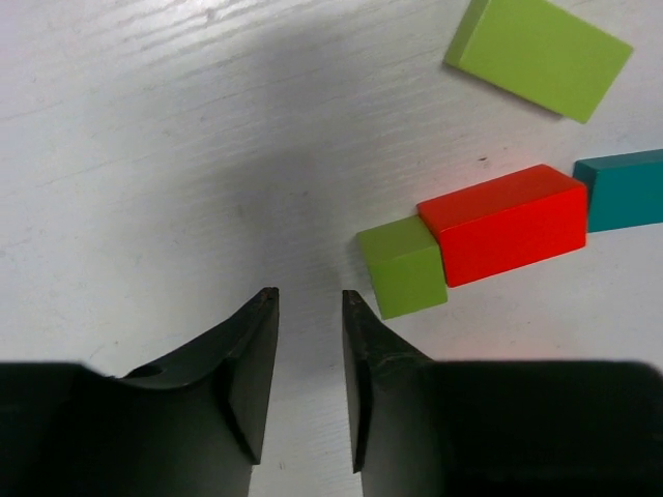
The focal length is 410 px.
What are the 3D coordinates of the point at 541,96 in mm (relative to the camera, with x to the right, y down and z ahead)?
(69, -49, 127)

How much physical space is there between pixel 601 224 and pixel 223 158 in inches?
5.55

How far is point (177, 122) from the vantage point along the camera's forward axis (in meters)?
0.133

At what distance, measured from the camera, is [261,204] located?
0.489ft

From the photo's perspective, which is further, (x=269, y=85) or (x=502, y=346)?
(x=502, y=346)

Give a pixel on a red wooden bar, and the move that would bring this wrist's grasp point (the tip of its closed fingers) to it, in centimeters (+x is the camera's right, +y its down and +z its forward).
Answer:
[508, 222], offset (6.6, -2.7, -1.5)

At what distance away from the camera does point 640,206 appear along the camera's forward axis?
0.149m

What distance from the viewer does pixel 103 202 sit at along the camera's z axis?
143 millimetres

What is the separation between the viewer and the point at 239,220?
0.151 meters

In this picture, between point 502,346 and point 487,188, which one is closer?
point 487,188

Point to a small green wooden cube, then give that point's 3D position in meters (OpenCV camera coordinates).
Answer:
[403, 267], at (0.027, 0.005, 0.138)

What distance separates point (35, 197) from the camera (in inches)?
5.53

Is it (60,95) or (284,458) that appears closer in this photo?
(60,95)

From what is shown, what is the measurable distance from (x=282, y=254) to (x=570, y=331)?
5.65 inches

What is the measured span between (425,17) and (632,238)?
0.129 meters

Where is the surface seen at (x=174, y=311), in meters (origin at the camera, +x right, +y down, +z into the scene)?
(-0.062, 0.024, 0.168)

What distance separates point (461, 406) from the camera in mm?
32

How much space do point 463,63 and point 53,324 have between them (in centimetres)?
18.2

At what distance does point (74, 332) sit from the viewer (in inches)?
6.67
